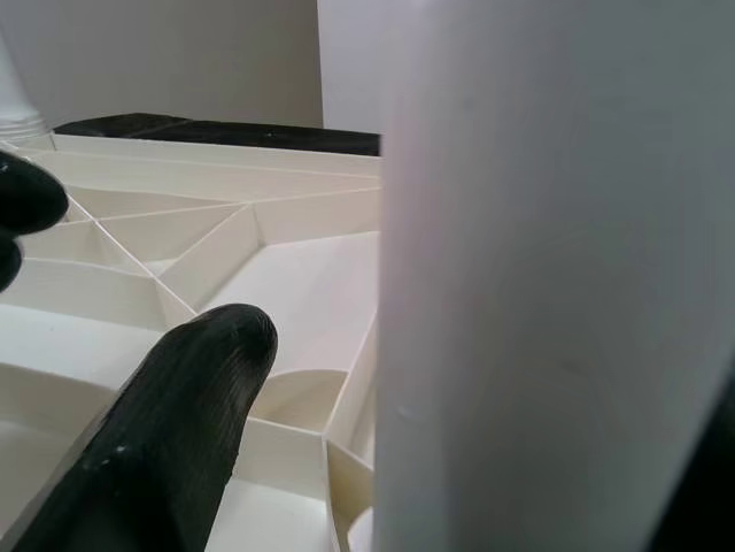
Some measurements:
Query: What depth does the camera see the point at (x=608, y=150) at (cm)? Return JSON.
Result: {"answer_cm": 4}
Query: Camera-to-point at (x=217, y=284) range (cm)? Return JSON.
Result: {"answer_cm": 24}
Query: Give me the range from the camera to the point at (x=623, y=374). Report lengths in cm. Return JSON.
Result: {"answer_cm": 4}
